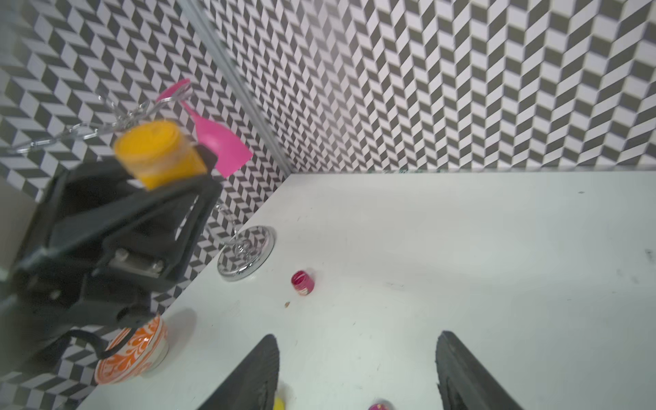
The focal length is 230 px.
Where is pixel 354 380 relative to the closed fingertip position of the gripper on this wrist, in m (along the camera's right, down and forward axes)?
(0.007, 0.152, 0.206)

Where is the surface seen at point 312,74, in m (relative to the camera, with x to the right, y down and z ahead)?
(-0.076, -0.308, 0.537)

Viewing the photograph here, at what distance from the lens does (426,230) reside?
1.418 ft

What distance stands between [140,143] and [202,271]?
0.55 metres

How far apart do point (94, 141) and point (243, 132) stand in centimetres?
33.3

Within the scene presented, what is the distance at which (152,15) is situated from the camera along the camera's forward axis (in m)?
0.52

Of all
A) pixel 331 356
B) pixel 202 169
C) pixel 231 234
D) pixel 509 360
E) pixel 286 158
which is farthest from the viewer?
pixel 286 158

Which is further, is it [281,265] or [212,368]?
[281,265]

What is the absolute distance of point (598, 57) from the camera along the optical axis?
0.30 m

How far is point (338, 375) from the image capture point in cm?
31.0

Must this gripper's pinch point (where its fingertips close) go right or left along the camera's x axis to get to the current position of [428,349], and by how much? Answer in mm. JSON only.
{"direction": "right", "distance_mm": 102}

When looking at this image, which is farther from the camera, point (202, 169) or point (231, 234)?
point (231, 234)

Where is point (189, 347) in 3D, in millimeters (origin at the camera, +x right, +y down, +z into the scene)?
(-294, 234, 430)

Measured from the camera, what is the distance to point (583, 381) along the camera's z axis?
22.8cm

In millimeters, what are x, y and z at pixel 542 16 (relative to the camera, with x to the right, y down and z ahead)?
(262, -248, 305)

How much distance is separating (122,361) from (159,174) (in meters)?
0.46

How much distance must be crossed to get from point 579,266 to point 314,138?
0.61 metres

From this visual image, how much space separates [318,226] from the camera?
1.805 ft

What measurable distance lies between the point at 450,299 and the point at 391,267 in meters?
0.10

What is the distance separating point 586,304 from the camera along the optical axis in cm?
27.0

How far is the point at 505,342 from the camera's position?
27.3 centimetres

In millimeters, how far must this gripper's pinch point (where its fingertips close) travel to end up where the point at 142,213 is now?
145

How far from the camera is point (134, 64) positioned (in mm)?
505

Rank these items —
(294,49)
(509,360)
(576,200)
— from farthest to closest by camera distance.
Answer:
(294,49), (576,200), (509,360)

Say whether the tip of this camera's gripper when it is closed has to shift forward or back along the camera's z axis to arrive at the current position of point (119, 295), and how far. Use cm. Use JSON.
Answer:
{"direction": "forward", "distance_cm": 4.9}

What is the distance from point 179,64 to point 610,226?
905 millimetres

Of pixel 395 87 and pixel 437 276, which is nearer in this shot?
pixel 437 276
